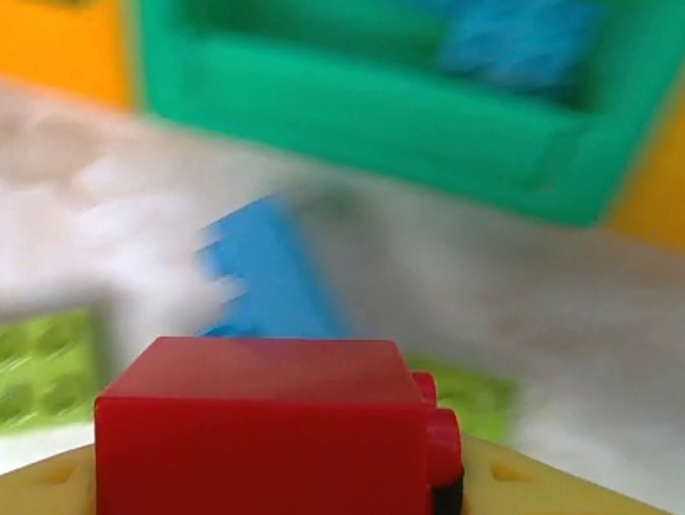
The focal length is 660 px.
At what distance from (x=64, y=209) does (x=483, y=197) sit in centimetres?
13.0

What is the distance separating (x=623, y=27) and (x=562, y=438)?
10.8cm

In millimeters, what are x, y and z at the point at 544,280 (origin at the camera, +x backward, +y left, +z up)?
(-194, -57, -6)

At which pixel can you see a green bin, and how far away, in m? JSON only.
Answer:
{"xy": [409, 95], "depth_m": 0.157}

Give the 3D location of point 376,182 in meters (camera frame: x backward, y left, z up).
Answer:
(-0.200, -0.010, 0.023)

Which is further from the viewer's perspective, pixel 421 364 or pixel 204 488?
pixel 421 364

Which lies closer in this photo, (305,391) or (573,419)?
(305,391)

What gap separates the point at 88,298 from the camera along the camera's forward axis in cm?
20.2

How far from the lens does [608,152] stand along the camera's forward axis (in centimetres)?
15.0

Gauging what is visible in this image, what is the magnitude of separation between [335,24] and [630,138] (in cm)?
9.7

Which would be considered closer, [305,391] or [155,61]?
[305,391]

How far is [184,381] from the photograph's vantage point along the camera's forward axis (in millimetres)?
79

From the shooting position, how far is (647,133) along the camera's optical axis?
0.145 meters

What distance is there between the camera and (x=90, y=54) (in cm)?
17.0

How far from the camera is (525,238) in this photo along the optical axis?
0.643ft

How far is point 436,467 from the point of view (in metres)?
0.080

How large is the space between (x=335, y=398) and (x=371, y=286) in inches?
4.81

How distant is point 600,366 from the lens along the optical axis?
191 mm

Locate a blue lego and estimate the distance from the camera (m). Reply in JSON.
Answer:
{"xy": [271, 273], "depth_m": 0.168}

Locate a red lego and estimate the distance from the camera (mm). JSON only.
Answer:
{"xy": [261, 477], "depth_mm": 74}
